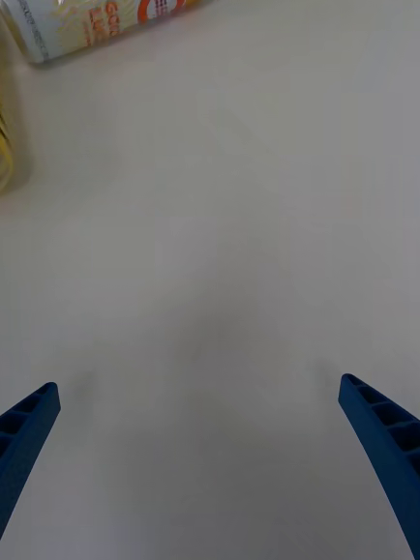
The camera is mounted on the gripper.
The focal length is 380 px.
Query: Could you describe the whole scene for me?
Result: Most of the view is a smooth, pale greyish surface with nothing on it. At the top left, a white and yellowish package with orange-red printing is cut off by the edge, and a bit of something yellow shows at the left edge below it. Two dark blue ribbed gripper fingers poke in from the lower left and lower right, with nothing between them.
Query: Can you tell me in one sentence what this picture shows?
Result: Two blue gripper fingers reach over a mostly empty pale surface, with a printed package and a yellowish item partly in view at the upper left.
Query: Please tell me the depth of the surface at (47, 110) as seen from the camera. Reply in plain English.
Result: About 0.226 m from the camera.
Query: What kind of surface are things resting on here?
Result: A plain, pale grey or off-white surface
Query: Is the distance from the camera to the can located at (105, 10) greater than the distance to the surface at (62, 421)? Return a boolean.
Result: True
